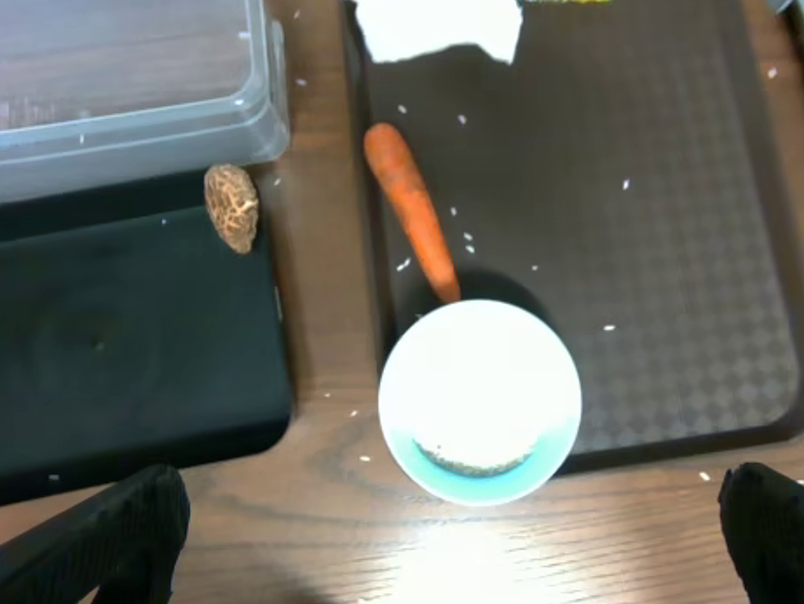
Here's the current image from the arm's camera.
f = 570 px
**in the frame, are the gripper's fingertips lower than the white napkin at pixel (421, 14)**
yes

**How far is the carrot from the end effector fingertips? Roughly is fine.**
approx. 317 millimeters

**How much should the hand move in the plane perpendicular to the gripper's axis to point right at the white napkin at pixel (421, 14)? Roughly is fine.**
27 millimeters to the left, then 74 millimeters up

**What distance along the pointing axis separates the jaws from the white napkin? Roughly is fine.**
approx. 391 millimeters

